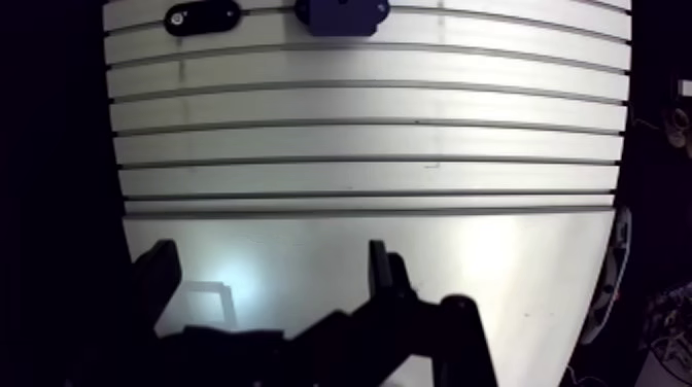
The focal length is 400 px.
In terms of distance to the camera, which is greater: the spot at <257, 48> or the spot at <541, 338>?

the spot at <541, 338>

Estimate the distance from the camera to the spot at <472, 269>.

About 577 mm from the camera.

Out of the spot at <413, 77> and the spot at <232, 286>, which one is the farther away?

The spot at <232, 286>, I'd say.

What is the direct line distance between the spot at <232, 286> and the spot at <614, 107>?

I get 664 mm.

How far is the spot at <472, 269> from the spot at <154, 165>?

About 499 mm.

